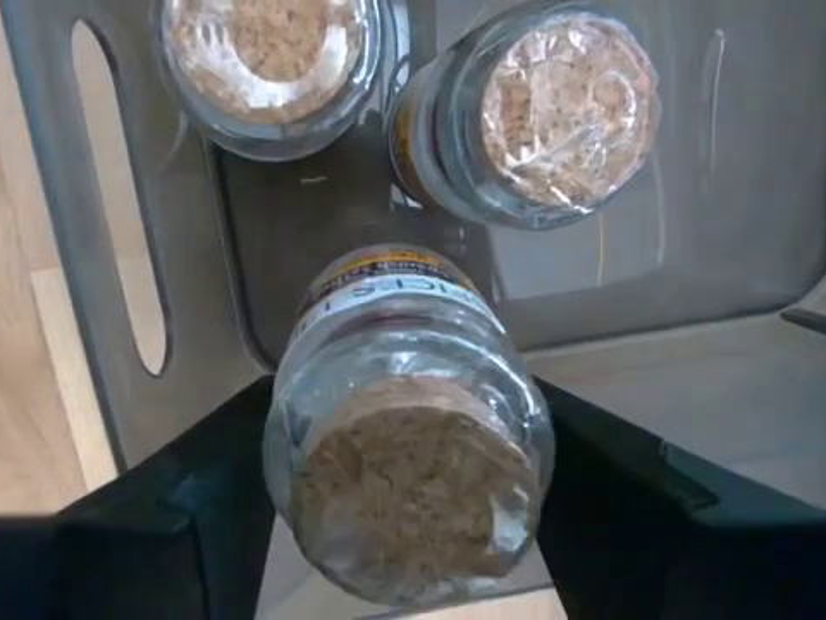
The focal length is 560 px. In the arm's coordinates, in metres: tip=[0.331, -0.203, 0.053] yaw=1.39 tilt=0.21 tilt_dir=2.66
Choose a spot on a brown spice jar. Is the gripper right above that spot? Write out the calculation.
Brown spice jar: at (406, 429)
Spot straight below the gripper: (388, 404)
Gap right in the image ≈ -0.005 m (as if seen from straight overhead; perspective puts the point's pixel right of the landing spot)
Gap up in the image ≈ 0.011 m (as if seen from straight overhead; perspective puts the point's pixel below the landing spot)
Image right, in the arm's axes = (cos(yaw), sin(yaw)) = (cos(1.39), sin(1.39)) = (0.180, 0.984)
Image up, in the arm's axes = (-sin(yaw), cos(yaw)) = (-0.984, 0.180)
Move = gap right · image right + gap up · image up = -0.005 · (0.180, 0.984) + 0.011 · (-0.984, 0.180) = (-0.012, -0.003) m
Goal = tip + move = (0.331, -0.203) + (-0.012, -0.003) = (0.319, -0.206) m
Distance to move = √((-0.012)² + (-0.003)²) = 0.012 m
Lined up (within 0.02 m)? 0.012 < 0.02, so yes
